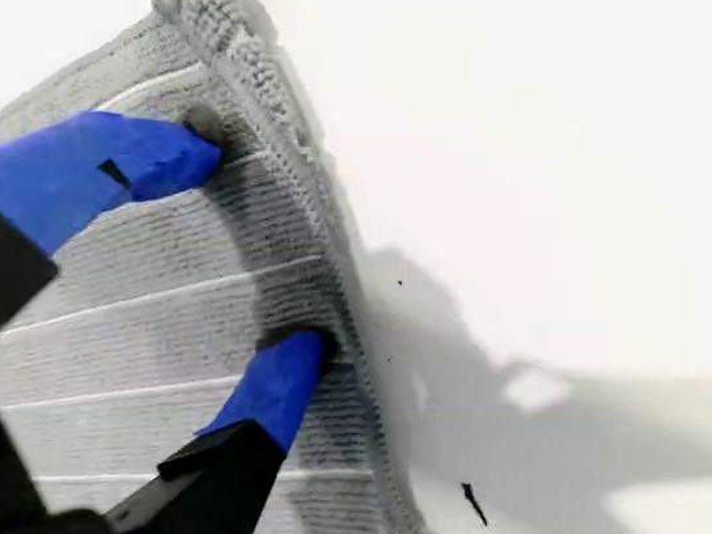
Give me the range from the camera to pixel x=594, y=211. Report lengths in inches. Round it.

5in

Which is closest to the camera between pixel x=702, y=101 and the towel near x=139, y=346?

pixel x=702, y=101

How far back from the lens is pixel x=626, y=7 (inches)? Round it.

4in

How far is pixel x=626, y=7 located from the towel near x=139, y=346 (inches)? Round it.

6in

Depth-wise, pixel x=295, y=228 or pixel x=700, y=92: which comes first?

pixel x=700, y=92

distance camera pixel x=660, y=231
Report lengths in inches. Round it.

4in

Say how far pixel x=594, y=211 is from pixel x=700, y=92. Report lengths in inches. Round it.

1in

